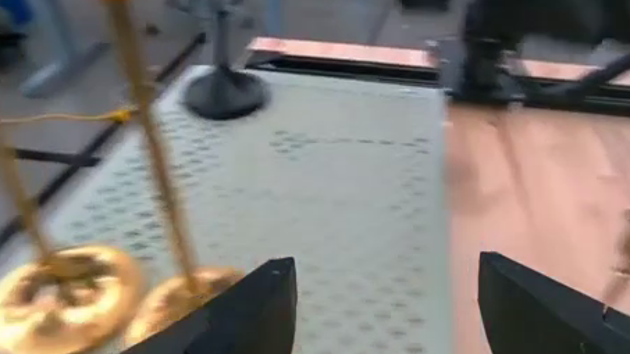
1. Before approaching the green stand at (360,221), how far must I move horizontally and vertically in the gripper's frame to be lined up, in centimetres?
Left: 0.4 cm; down: 5.0 cm
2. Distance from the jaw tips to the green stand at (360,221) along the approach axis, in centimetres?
About 15.0 cm
